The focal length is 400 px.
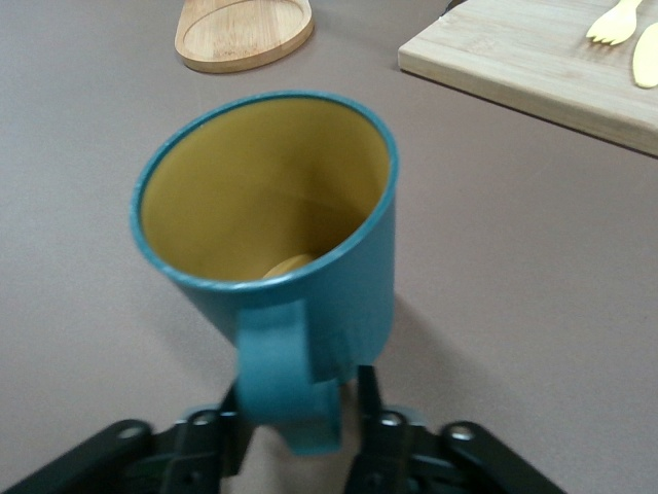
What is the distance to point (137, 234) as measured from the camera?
11.4 cm

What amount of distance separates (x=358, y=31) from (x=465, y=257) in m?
0.27

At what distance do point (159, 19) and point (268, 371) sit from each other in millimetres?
501

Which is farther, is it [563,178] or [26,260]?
[26,260]

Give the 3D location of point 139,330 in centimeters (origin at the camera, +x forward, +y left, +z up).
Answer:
(20.9, 10.2, -4.2)

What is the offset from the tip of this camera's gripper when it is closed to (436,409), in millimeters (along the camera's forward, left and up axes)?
(0, -54, -3)

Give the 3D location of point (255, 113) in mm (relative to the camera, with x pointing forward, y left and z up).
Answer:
(143, 28, 50)

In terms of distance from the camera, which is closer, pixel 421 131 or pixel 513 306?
pixel 513 306

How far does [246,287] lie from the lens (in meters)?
0.09

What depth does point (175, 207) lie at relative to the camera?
0.14 m

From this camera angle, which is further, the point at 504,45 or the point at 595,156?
the point at 504,45

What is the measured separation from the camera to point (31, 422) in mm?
187

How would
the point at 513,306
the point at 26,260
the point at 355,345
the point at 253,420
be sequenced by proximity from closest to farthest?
the point at 253,420, the point at 355,345, the point at 513,306, the point at 26,260

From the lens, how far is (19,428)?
0.610ft

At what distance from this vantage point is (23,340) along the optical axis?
0.709 feet

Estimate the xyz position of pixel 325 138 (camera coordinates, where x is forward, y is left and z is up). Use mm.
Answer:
(144, 2, 41)

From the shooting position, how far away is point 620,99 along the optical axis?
237 millimetres

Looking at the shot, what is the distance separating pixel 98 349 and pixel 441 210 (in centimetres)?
19.9

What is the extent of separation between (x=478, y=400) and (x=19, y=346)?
236mm

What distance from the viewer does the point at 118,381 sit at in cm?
19.3

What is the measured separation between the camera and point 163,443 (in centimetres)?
11.3

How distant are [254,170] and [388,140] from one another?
6.5 centimetres

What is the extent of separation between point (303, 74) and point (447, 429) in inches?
12.01

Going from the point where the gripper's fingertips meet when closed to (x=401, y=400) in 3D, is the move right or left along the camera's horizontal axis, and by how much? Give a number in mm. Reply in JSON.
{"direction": "right", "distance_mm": 40}

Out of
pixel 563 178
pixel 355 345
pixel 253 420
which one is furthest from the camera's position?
pixel 563 178

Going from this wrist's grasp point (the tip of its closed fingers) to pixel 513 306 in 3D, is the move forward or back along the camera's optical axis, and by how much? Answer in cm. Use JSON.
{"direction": "forward", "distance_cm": 2.2}

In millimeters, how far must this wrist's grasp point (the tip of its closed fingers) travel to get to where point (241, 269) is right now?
67
